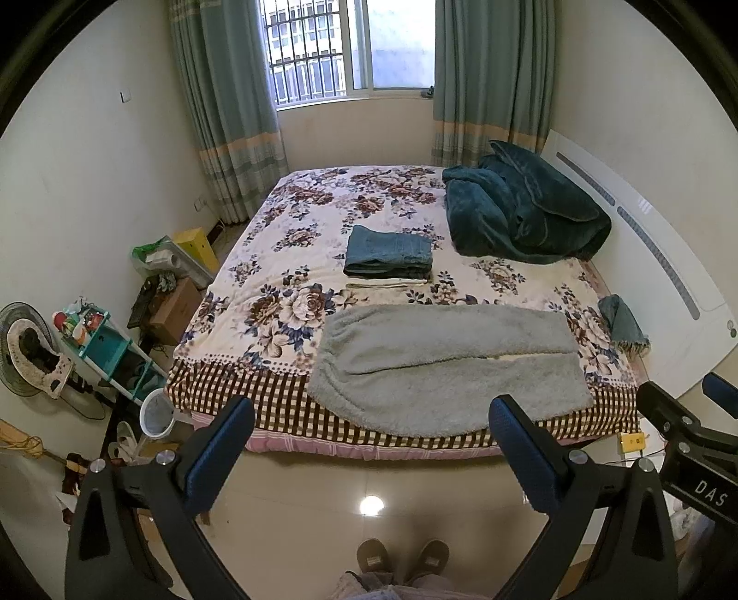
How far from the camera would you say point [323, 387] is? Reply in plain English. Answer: About 71.0 cm from the camera.
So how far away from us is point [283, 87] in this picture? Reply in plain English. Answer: Close to 150.8 cm.
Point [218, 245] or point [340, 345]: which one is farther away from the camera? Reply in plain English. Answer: Point [218, 245] is further away.
